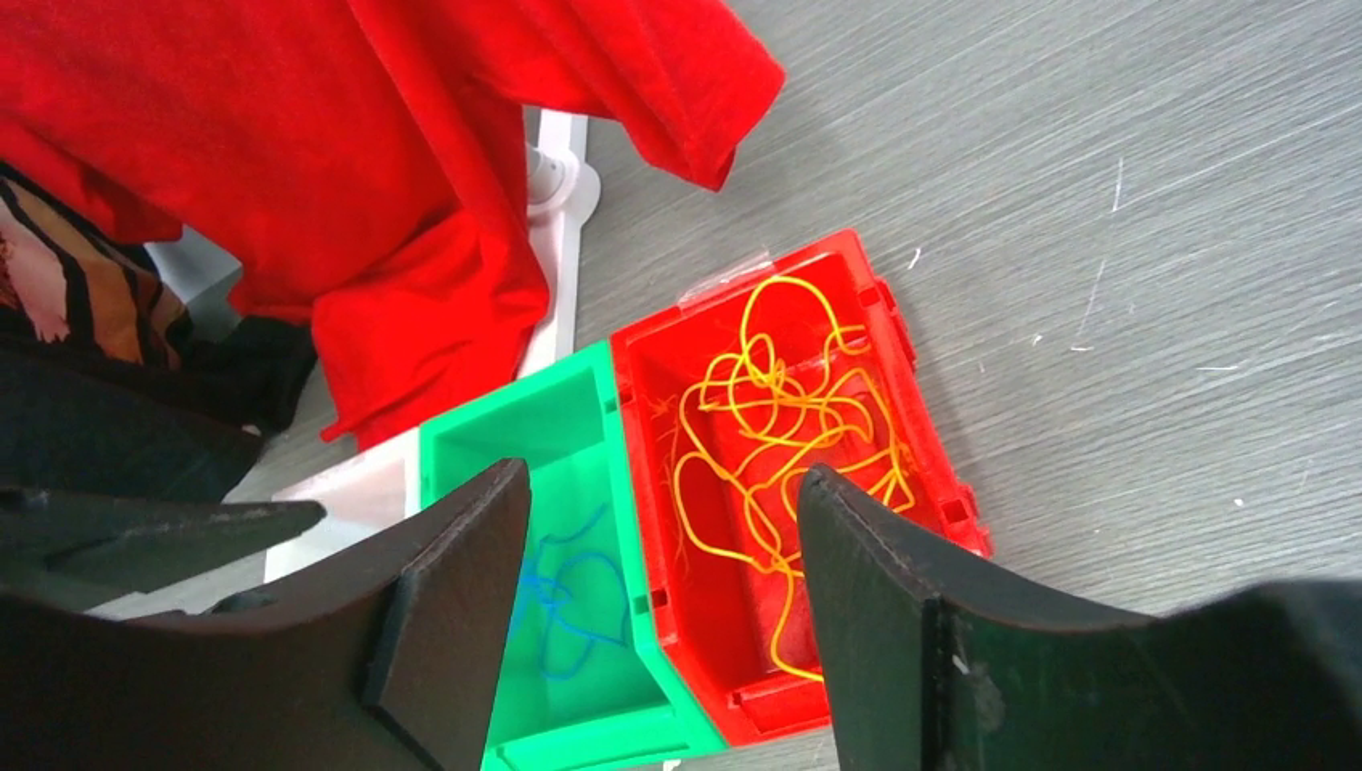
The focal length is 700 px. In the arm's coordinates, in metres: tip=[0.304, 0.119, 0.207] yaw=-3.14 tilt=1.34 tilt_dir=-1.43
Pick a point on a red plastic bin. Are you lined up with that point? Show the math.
Red plastic bin: at (717, 601)
Going straight down, the gripper lands at: (883, 594)
Error right in the image ≈ -0.064 m
Error up in the image ≈ -0.003 m
Image right, in the arm's axes = (cos(yaw), sin(yaw)) = (cos(-3.14), sin(-3.14)) = (-1.000, -0.002)
Image up, in the arm's axes = (-sin(yaw), cos(yaw)) = (0.002, -1.000)
Move = error right * image right + error up * image up = -0.064 * (-1.000, -0.002) + (-0.003) * (0.002, -1.000) = (0.064, 0.003) m
New position = tip + move = (0.304, 0.119) + (0.064, 0.003) = (0.368, 0.122) m
Length of the move = sqrt(0.064^2 + 0.003^2) = 0.064 m
Lined up (within 0.02 m)? 0.064 >= 0.02, so no
